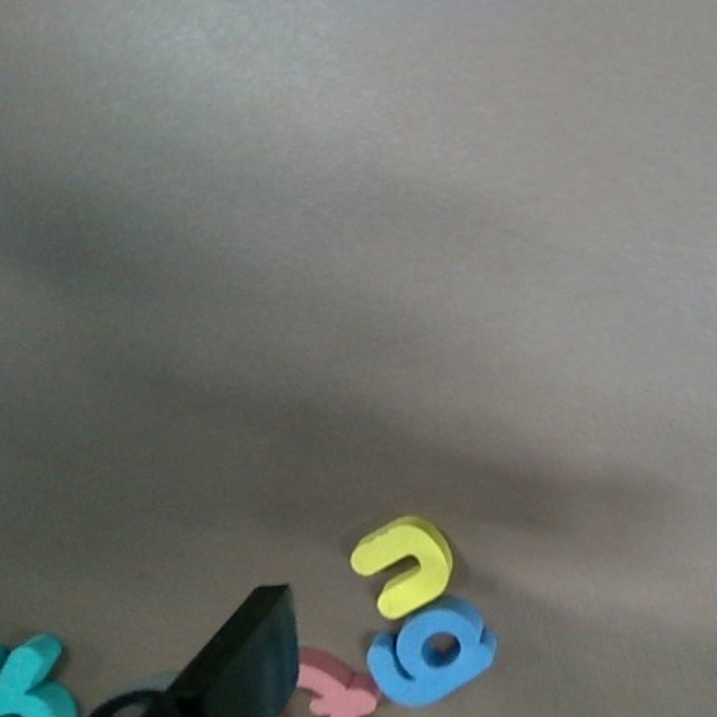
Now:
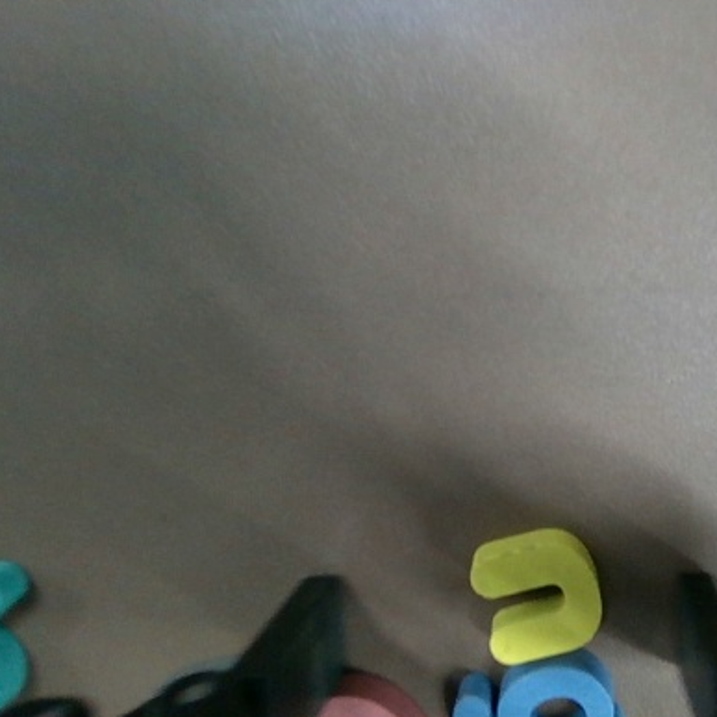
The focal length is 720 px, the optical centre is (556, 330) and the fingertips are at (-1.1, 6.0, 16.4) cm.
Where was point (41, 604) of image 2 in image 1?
[74, 658]
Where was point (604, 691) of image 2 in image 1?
[468, 622]
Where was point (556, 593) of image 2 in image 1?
[415, 560]
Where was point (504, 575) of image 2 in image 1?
[373, 556]
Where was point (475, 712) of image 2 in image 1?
[381, 657]
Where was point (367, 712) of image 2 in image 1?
[302, 672]
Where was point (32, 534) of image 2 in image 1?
[55, 611]
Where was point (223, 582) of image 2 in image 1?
[193, 611]
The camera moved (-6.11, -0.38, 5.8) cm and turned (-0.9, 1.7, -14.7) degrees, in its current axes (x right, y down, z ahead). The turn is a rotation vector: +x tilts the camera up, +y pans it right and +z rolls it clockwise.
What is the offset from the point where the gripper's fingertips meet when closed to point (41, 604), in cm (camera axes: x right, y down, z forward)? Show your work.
In image 1: (74, 658)
Lens distortion: small
With the camera's turn undone = (74, 658) rotated by (0.9, -1.7, 14.7) degrees = (-22, 514)
Parallax in y = 514 - 604 = -90 px
Pixels from centre = 514 - 330 = 184 px
Depth = (focal length * move down - pixels from centre * move ahead) / parallax = (720 * (-0.38) - 184 * 5.8) / (-90) = (-273.6 - 1067.2) / (-90) = -1340.8 / (-90) = 14.9 cm
Right of the camera ~ -10.8 cm
Down from the camera ~ 5.8 cm
From the fingertips = (right, down, depth) - fingertips = (-10.8, 5.8, 14.9) - (-1.1, 6.0, 16.4) = (-9.7, -0.2, -1.5) cm
Between the fingers? no
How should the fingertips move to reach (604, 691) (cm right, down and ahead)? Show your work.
In image 1: (468, 622)
Lens distortion: small
With the camera's turn undone = (468, 622) rotated by (0.9, -1.7, 14.7) degrees = (377, 576)
Parallax in x = 377 - 604 = -227 px
Pixels from centre = 377 - 556 = -179 px
Depth = (focal length * move right - pixels from centre * move ahead) / parallax = (720 * (-6.11) - (-179) * 5.8) / (-227) = (-4399.2 - (-1038.2)) / (-227) = -3361 / (-227) = 14.8 cm
Right of the camera = (x - centre x) * depth / focal length = (604 - 556) * 14.8 / 720 = 1.0 cm
Down from the camera = (y - centre y) * depth / focal length = (691 - 330) * 14.8 / 720 = 7.4 cm
From the fingertips = (right, down, depth) - fingertips = (1.0, 7.4, 14.8) - (-1.1, 6.0, 16.4) = (2.1, 1.4, -1.6) cm
Between the fingers? maybe
